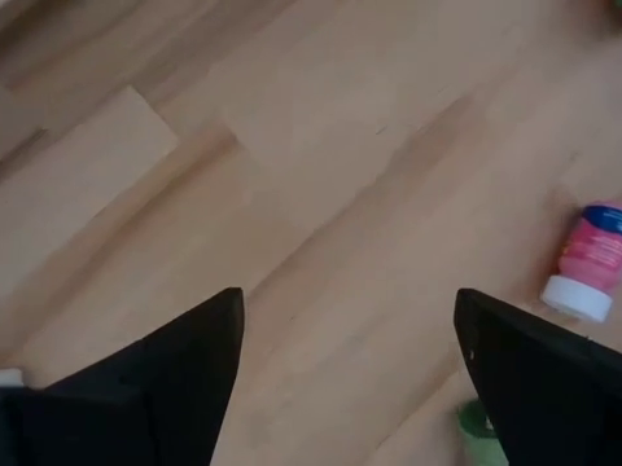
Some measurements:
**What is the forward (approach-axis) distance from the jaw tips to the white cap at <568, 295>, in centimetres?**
14.7 centimetres

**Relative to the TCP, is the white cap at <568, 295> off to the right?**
yes

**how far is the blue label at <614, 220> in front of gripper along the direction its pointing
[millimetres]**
161 millimetres

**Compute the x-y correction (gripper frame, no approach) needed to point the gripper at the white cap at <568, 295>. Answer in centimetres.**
15.4 centimetres right; 7.4 centimetres down

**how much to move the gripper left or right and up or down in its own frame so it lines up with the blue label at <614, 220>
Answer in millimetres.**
183 millimetres right; 27 millimetres down

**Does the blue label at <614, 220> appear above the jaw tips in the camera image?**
yes

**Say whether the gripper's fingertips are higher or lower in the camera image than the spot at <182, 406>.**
higher

